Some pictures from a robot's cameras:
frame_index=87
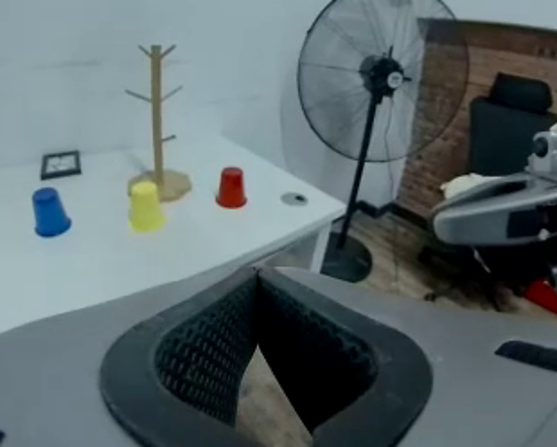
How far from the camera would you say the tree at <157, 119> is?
approx. 0.537 m
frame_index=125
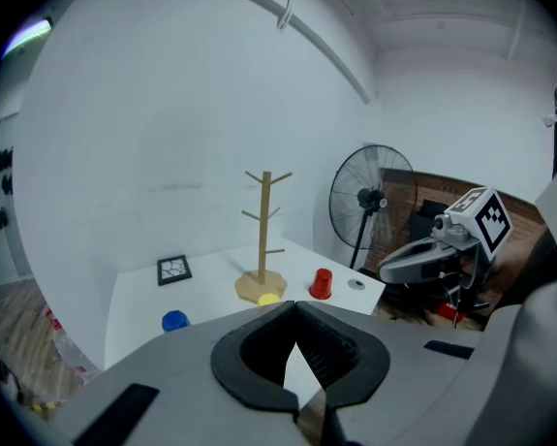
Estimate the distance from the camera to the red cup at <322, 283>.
approx. 0.390 m
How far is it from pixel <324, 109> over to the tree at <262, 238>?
approx. 0.995 m
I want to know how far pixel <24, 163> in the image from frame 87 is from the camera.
approx. 0.608 m
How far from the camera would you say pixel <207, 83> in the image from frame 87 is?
approx. 0.858 m
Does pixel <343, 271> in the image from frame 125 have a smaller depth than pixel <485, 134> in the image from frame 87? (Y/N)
Y
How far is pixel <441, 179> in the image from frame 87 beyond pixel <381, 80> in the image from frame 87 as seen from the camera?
approx. 0.810 m
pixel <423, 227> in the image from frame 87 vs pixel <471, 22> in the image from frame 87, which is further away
pixel <423, 227> in the image from frame 87
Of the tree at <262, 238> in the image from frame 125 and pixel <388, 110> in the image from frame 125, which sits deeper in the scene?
pixel <388, 110> in the image from frame 125
